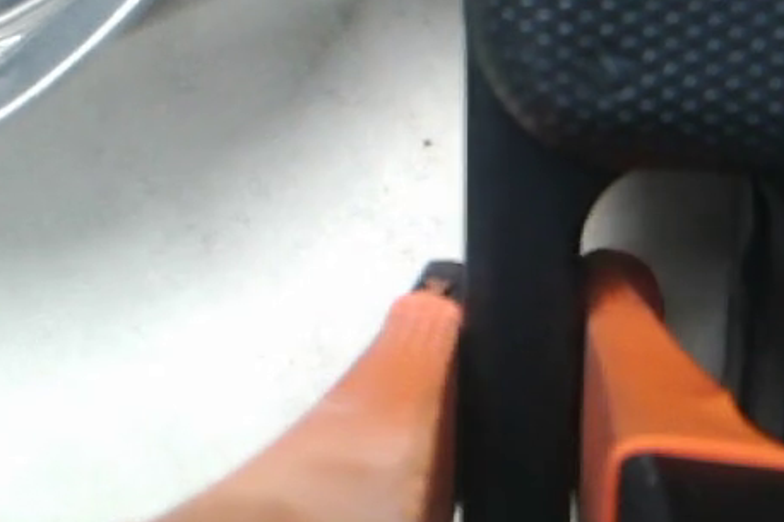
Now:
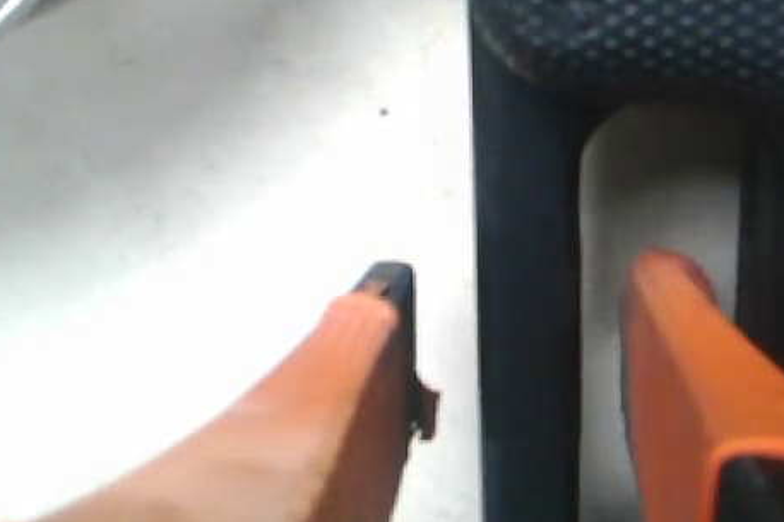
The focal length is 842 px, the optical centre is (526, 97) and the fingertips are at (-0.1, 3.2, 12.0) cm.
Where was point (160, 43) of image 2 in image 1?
[219, 72]
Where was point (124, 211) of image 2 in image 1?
[176, 233]
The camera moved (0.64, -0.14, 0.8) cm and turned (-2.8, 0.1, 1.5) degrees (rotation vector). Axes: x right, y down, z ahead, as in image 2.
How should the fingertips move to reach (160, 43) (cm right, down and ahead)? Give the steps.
Same point in image 1: (219, 72)
Lens distortion: small
Corrected for the turn = (219, 72) rotated by (2.8, -0.1, -1.5) degrees = (215, 39)
Shift in x = 215 - 160 = 55 px
Pixels from centre = 215 - 526 = -311 px
Depth = (focal length · move right - pixels from centre · move ahead) / shift = (842 · 0.64 - (-311) · 0.8) / 55 = (538.88 - (-248.8)) / 55 = 787.68 / 55 = 14.3 cm
Right of the camera = (x - centre x) · depth / focal length = (160 - 526) · 14.3 / 842 = -6.2 cm
Down from the camera = (y - centre y) · depth / focal length = (43 - 97) · 14.3 / 842 = -0.9 cm
From the fingertips = (right, down, depth) - fingertips = (-6.2, -0.9, 14.3) - (-0.1, 3.2, 12.0) = (-6.1, -4.1, 2.3) cm
If I closed now, would that point be between the fingertips? no
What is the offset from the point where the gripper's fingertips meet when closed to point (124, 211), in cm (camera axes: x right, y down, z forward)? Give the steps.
Same point in image 1: (176, 233)
Lens distortion: small
Corrected for the turn = (176, 233) rotated by (2.8, -0.1, -1.5) degrees = (180, 200)
Shift in x = 180 - 124 = 56 px
Pixels from centre = 180 - 526 = -346 px
Depth = (focal length · move right - pixels from centre · move ahead) / shift = (842 · 0.64 - (-346) · 0.8) / 56 = (538.88 - (-276.8)) / 56 = 815.68 / 56 = 14.6 cm
Right of the camera = (x - centre x) · depth / focal length = (124 - 526) · 14.6 / 842 = -7.0 cm
Down from the camera = (y - centre y) · depth / focal length = (211 - 97) · 14.6 / 842 = 2.0 cm
From the fingertips = (right, down, depth) - fingertips = (-7.0, 2.0, 14.6) - (-0.1, 3.2, 12.0) = (-6.9, -1.2, 2.6) cm
If I closed now, would that point be between the fingertips? no
